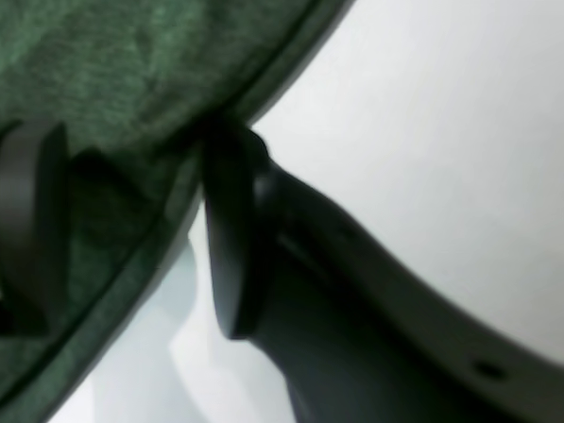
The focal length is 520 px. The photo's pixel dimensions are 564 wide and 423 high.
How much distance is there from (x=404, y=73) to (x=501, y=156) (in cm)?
2.7

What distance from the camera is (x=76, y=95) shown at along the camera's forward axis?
12.5 cm

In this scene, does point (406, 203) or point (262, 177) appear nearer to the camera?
point (262, 177)

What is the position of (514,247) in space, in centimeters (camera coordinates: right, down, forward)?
(4.7, 0.7, 12.3)

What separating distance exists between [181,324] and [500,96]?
0.09 metres

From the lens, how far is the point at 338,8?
4.79 inches

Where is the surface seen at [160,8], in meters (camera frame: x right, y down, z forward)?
(-0.030, -0.050, 0.123)

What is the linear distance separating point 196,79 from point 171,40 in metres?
0.01

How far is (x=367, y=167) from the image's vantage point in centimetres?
12.7

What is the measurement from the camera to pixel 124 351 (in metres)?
0.14

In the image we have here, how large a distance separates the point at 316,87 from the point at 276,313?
0.06 m

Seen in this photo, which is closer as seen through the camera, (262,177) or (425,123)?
(262,177)

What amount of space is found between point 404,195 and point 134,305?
0.07m

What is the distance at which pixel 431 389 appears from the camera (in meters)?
0.06

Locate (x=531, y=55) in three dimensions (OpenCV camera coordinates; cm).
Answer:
(5.1, -3.3, 12.3)

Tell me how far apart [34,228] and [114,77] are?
2.26 inches

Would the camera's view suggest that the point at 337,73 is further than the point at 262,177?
Yes

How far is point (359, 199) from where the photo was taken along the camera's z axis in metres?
0.13

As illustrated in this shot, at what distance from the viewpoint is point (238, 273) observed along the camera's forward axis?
9.4cm

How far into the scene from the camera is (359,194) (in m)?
0.13

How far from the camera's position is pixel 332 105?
12.8 centimetres
